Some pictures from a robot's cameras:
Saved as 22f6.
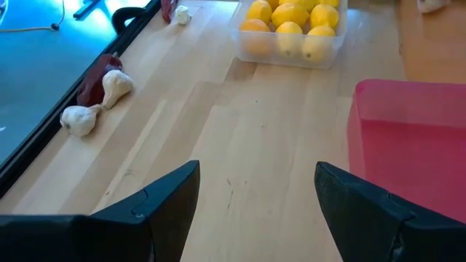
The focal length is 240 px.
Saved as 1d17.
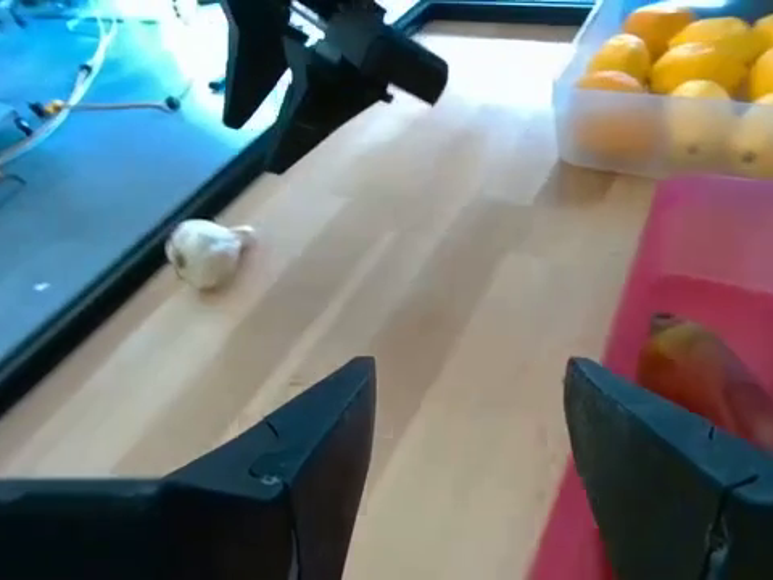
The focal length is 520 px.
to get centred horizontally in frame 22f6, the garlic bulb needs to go right.
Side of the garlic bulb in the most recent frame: left.
